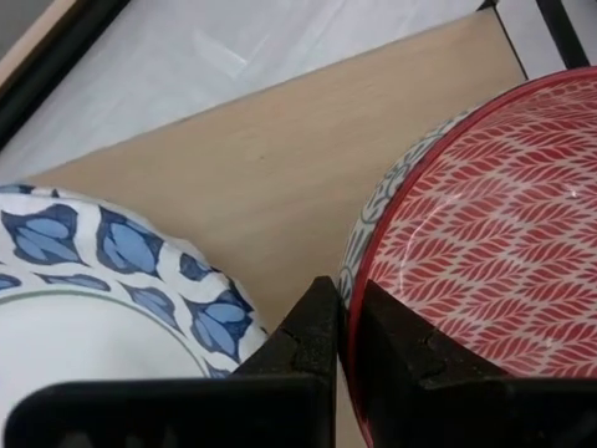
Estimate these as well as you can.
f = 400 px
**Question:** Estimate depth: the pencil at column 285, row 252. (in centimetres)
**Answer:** I can't see the pencil here.

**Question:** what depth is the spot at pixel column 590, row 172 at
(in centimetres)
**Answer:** 12.1 cm.

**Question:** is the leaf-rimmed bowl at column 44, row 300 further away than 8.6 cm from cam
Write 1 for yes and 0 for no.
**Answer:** 1

